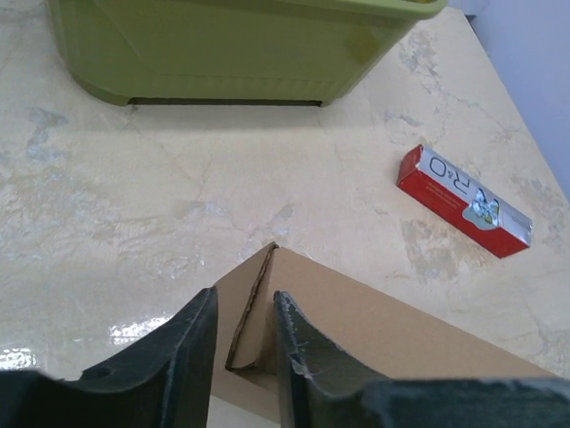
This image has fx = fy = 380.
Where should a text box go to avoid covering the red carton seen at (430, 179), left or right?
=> Left
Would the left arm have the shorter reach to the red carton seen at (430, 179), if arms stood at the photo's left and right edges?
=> No
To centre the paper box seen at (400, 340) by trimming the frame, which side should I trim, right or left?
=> Left
